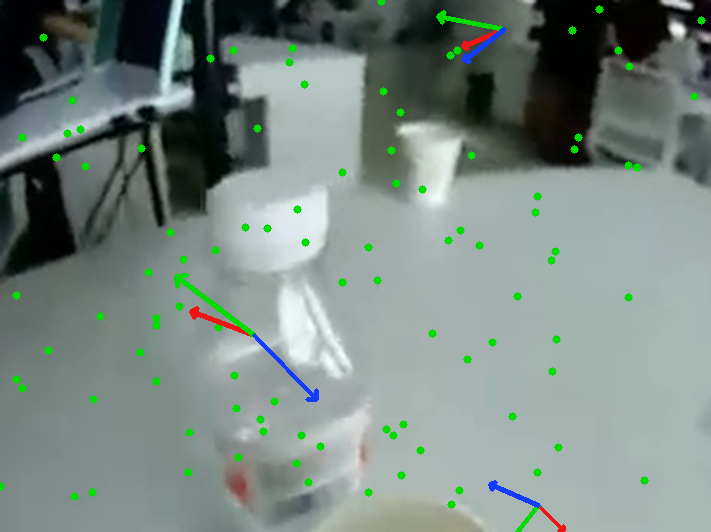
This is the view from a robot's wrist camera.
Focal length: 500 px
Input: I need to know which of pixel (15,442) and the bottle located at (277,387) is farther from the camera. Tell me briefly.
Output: I'd go with pixel (15,442).
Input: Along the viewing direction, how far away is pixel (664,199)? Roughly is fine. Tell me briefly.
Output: Looks like 27 inches.
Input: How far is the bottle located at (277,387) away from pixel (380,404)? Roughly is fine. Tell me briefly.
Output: The distance is about 7 inches.
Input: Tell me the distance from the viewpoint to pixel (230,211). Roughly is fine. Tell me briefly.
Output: Roughly 5 inches.
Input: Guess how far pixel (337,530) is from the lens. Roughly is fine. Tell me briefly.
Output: Estimated at 4 inches.
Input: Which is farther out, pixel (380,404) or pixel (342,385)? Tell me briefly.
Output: I think pixel (380,404).
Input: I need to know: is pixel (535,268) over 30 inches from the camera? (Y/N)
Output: N
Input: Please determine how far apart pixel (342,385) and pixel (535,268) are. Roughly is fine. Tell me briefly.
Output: I'd say 14 inches.
